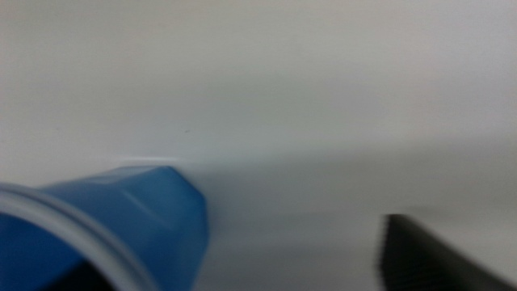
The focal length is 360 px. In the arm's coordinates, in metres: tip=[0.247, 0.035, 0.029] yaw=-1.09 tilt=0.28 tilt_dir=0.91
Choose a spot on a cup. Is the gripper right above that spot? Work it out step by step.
Cup: pixel (106, 230)
Going straight down, the gripper lands at: (280, 221)
Offset right in the image ≈ -0.045 m
Offset up in the image ≈ 0.010 m (measured parallel to the ground, though from here the point appears below the landing spot)
Image right, in the arm's axes = (cos(yaw), sin(yaw)) = (cos(-1.09), sin(-1.09)) = (0.462, -0.887)
Image up, in the arm's axes = (-sin(yaw), cos(yaw)) = (0.887, 0.462)
Move = offset right × image right + offset up × image up = -0.045 × (0.462, -0.887) + 0.010 × (0.887, 0.462) = (-0.012, 0.045) m
Target = tip + move = (0.247, 0.035) + (-0.012, 0.045) = (0.235, 0.080) m
Distance to move = √((-0.012)² + 0.045²) = 0.047 m
Lined up (within 0.02 m)? 0.047 ≥ 0.02, so no
